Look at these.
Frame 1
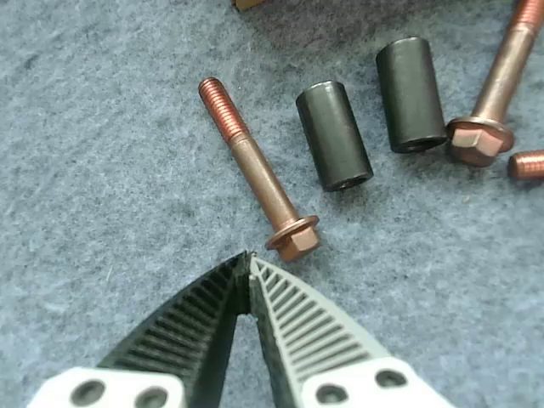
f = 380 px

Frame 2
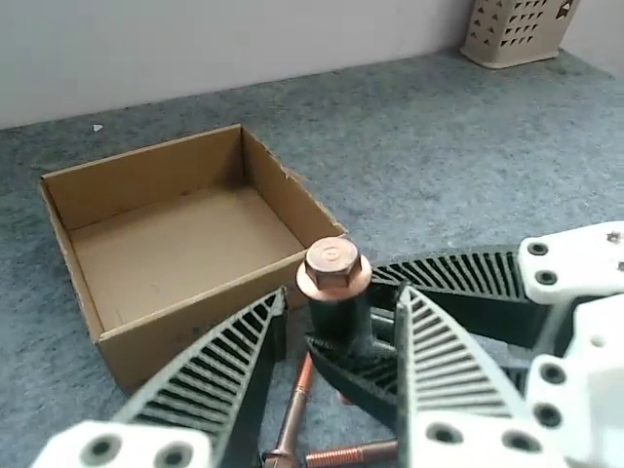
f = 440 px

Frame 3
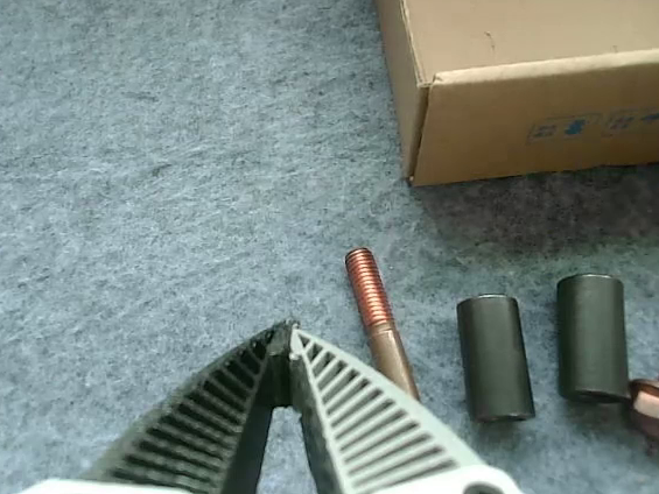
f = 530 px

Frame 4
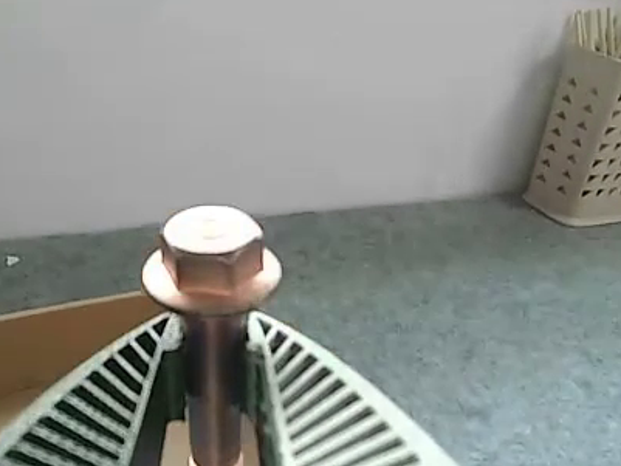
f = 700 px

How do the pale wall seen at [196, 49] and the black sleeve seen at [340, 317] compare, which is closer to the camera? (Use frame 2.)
the black sleeve

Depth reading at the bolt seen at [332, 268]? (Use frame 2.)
11.7cm

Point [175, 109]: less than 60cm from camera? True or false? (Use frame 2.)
true

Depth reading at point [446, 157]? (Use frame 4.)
66.6cm

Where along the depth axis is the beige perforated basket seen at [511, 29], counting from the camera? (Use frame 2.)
56.2cm

